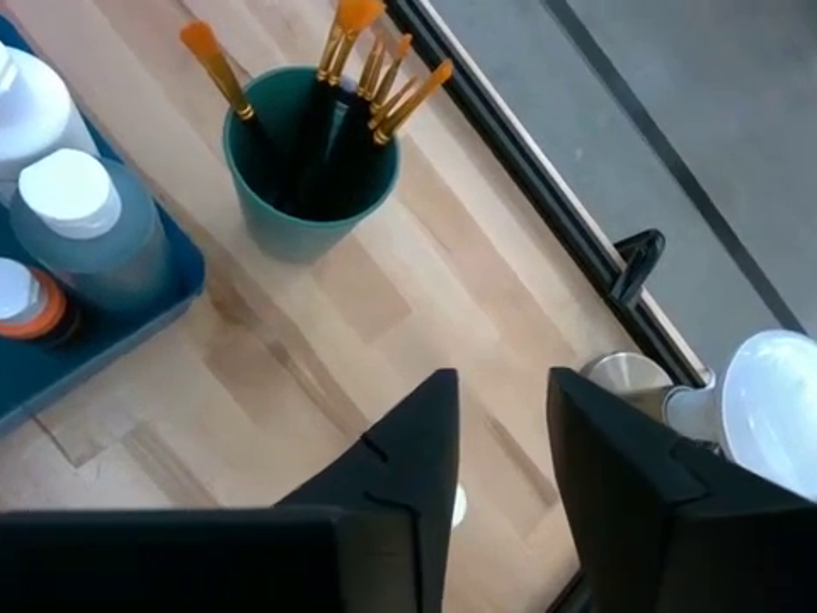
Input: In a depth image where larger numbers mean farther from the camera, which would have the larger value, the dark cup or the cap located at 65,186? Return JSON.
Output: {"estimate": "the dark cup"}
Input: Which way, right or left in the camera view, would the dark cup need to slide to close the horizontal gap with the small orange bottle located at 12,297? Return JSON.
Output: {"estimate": "left"}
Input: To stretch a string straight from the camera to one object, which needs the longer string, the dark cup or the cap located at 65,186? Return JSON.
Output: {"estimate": "the dark cup"}
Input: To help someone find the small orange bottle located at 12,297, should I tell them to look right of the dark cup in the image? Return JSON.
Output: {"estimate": "no"}
